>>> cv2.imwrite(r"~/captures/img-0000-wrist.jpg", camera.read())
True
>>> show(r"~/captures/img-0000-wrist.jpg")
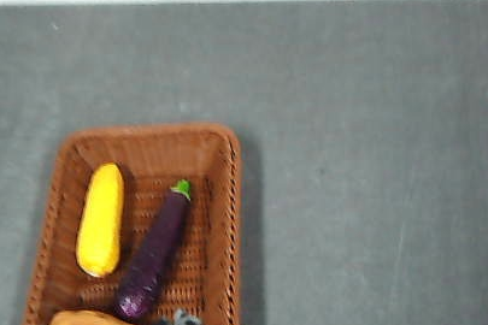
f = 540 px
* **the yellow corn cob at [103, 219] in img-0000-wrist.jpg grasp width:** 1.7 inches
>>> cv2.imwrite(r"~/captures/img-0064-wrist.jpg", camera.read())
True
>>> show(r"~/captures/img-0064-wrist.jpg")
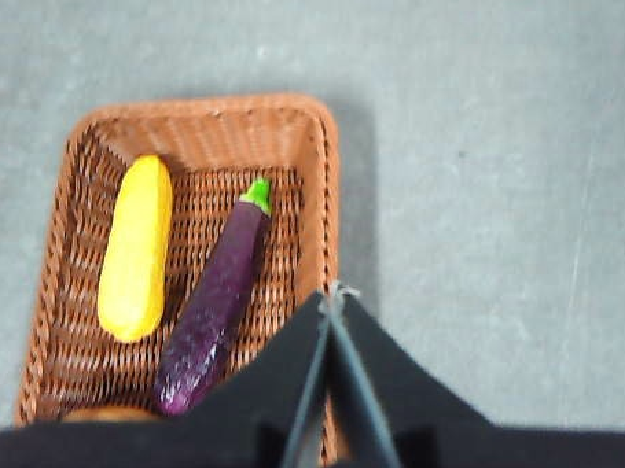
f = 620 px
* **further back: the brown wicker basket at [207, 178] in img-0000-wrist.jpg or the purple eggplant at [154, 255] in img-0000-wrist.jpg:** The brown wicker basket
